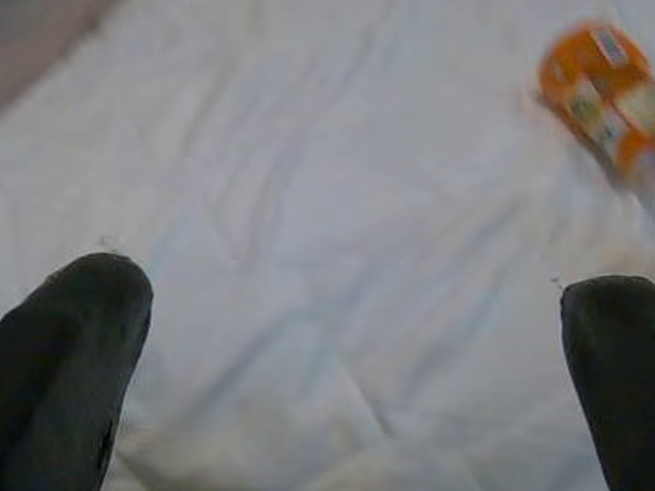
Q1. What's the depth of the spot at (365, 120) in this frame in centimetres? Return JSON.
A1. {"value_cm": 41.2}

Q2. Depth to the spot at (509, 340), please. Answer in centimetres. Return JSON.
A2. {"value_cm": 30.2}

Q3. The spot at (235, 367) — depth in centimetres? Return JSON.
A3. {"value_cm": 30.0}

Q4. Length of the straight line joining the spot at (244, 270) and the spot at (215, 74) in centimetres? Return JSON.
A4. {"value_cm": 19.8}

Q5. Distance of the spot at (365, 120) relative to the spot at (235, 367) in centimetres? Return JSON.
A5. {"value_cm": 18.8}

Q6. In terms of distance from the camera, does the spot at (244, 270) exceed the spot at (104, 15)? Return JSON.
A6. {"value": false}

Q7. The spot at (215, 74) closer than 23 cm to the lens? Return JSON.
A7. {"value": false}

